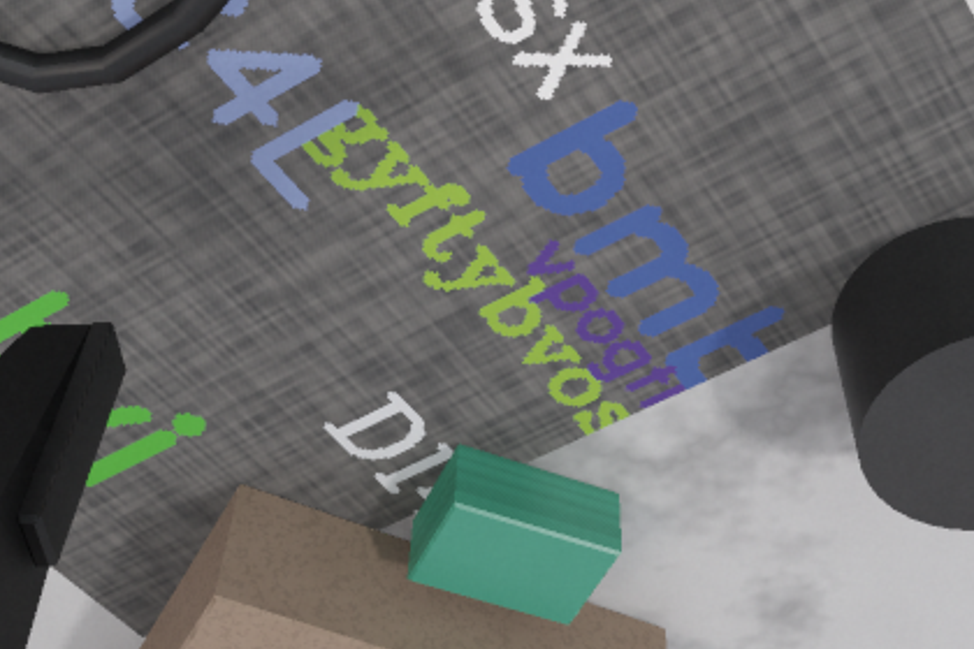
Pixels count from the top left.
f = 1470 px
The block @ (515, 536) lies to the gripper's left.
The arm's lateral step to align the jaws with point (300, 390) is 7 centimeters to the left.
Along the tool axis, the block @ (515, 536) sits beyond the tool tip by 9 centimeters.
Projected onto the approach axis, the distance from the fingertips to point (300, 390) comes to 11 centimeters.
